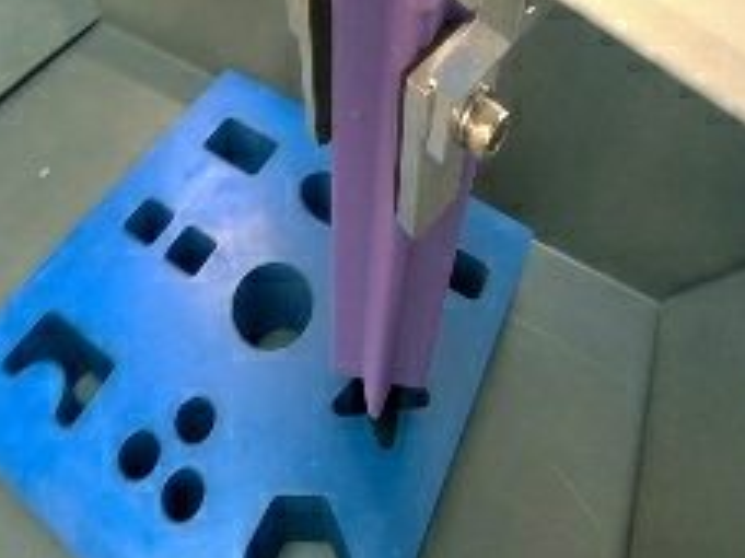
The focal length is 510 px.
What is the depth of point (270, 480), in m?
0.225
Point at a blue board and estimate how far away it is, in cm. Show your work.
Position in the image: (165, 395)
Endpoints: (36, 276), (438, 492)
Size in the image = sqrt((438 - 36)**2 + (492 - 276)**2) = 456 px
Physical size ~ 22.7 cm
Depth = focal length * physical size / size in the image = 510 * 22.7 / 456 = 25.4 cm
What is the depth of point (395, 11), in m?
0.125
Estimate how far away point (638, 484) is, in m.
0.272
